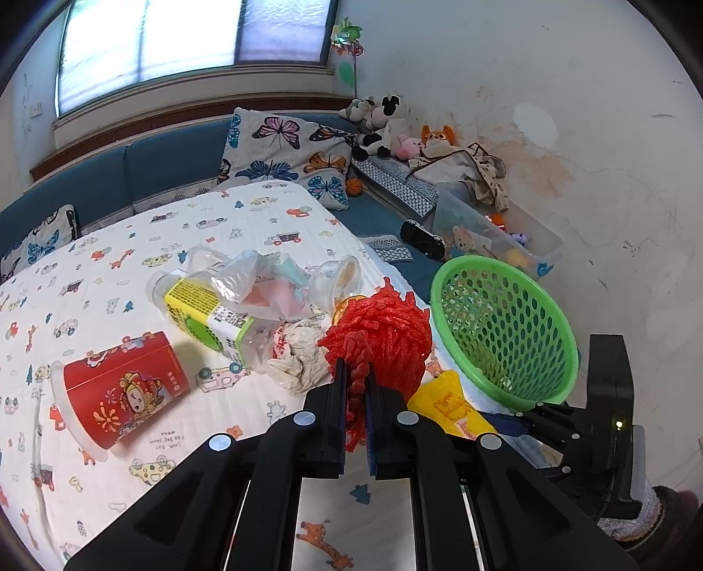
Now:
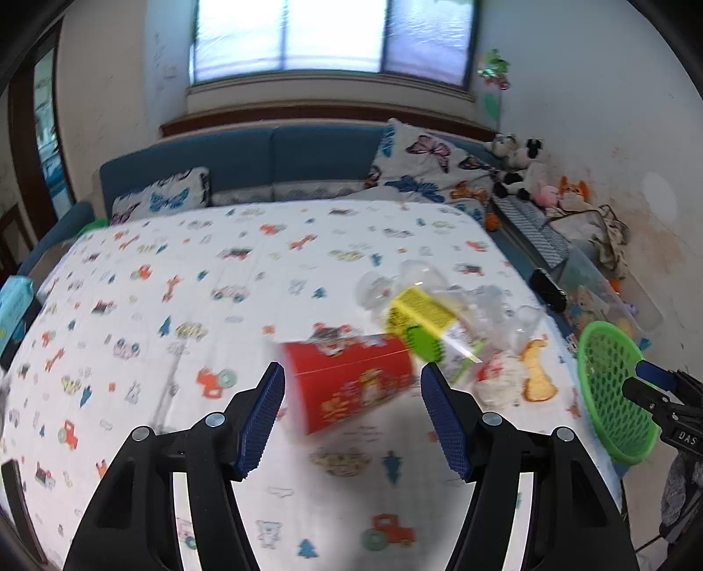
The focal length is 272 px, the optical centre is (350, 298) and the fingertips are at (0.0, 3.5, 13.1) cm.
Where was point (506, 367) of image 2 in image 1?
[293, 339]
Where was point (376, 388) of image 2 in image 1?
[139, 392]
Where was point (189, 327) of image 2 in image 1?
[42, 370]
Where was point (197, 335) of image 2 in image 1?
[48, 375]
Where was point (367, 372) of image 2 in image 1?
[125, 377]
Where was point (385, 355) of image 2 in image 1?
[143, 357]
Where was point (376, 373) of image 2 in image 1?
[132, 377]
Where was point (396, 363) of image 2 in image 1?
[160, 361]
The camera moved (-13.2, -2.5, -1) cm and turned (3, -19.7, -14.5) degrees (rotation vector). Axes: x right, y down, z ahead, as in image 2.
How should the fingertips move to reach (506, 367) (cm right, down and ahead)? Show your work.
In image 1: (293, 339)
Lens distortion: too large to triangulate
Depth by eye ≈ 22.7 cm
Right of the camera ≈ 15.2 cm
Down from the camera ≈ 6.7 cm
Offset = (right, down, depth) - fingertips = (15.2, 6.7, 22.7) - (0.0, 3.5, 13.1) = (15.2, 3.2, 9.6) cm
If I closed now, would that point be between the fingertips? no
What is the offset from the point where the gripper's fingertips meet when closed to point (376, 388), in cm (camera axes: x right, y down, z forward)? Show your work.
In image 1: (139, 392)
Lens distortion: too large to triangulate
Depth by eye ≈ 20.2 cm
Right of the camera ≈ 2.0 cm
Down from the camera ≈ 6.9 cm
Offset = (right, down, depth) - fingertips = (2.0, 6.9, 20.2) - (0.0, 3.5, 13.1) = (2.0, 3.4, 7.1) cm
If I closed now, would that point be between the fingertips? no
